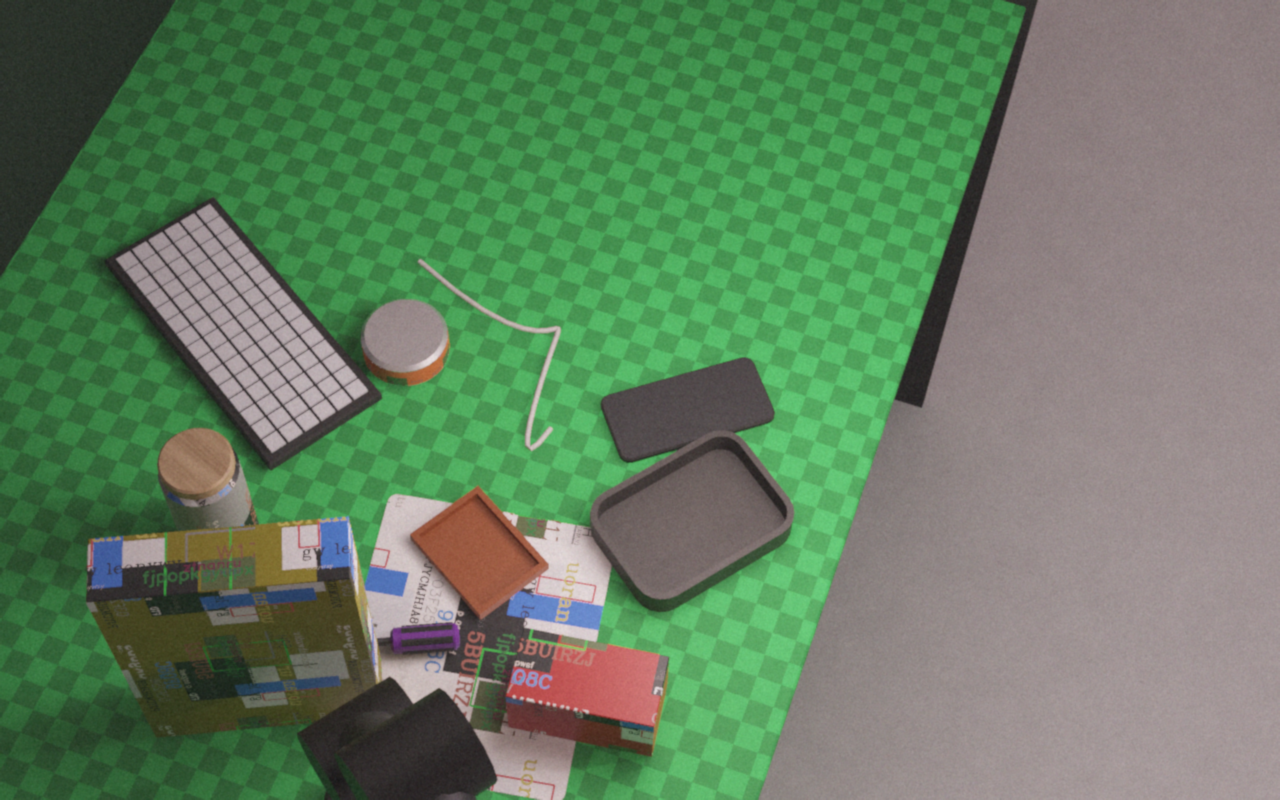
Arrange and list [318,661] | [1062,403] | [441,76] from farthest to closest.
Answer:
[1062,403], [441,76], [318,661]

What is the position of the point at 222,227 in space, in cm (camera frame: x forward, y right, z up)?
(201.9, -42.5, 17.6)

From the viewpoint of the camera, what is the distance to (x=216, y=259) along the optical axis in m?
1.999

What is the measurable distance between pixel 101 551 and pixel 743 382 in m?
0.677

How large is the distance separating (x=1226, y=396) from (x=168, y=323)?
1.703 meters

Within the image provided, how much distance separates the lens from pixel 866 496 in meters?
2.893

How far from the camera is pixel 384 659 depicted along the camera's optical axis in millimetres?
1799

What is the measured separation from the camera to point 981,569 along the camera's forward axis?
2836 mm

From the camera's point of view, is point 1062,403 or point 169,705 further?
point 1062,403

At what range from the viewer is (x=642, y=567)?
6.063ft

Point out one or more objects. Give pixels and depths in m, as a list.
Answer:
- phone [686,409]: 1.931 m
- can [405,342]: 1.932 m

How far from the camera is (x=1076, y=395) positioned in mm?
2988

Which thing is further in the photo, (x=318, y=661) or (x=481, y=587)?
(x=481, y=587)

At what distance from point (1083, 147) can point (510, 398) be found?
159.5 centimetres

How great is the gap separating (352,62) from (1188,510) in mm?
1436

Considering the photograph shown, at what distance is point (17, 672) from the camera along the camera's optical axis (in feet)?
5.860

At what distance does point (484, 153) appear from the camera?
209.5cm

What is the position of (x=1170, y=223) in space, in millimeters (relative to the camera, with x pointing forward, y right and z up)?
(3155, 844, 281)
